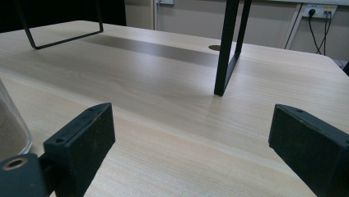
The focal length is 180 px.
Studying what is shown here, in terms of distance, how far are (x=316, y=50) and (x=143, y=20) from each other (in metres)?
1.37

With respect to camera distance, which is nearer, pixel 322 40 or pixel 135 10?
pixel 322 40

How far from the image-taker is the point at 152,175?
133 millimetres

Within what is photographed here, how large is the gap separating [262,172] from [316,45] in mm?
1393

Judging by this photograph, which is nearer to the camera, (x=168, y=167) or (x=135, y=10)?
(x=168, y=167)

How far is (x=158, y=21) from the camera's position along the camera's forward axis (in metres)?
1.58

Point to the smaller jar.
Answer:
(10, 126)

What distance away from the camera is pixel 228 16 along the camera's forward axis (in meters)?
0.18

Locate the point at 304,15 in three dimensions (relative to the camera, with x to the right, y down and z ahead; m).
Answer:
(0.812, -0.523, 1.111)

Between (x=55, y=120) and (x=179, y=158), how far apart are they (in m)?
0.13

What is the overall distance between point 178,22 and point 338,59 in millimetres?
1139

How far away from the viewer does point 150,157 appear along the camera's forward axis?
14.7 centimetres

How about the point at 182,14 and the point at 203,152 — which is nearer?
the point at 203,152

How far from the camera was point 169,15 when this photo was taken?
1.51m

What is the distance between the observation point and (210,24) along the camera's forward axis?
1.39m

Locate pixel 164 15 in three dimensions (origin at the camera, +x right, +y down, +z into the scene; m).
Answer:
(-0.087, -0.715, 1.528)

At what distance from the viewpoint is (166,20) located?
1539mm

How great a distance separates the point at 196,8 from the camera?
54.22 inches
